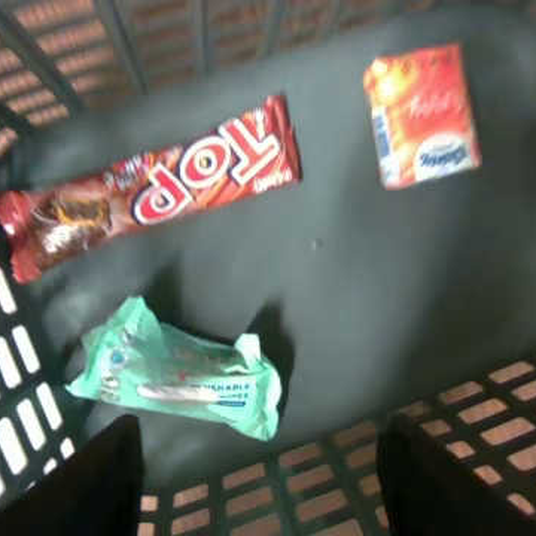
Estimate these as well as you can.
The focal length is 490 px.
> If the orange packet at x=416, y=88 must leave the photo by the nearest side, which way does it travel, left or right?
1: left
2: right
2
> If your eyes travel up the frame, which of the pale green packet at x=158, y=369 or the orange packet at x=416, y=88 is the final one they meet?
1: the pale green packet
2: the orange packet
2
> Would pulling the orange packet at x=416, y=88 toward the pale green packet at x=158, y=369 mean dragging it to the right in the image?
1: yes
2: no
2
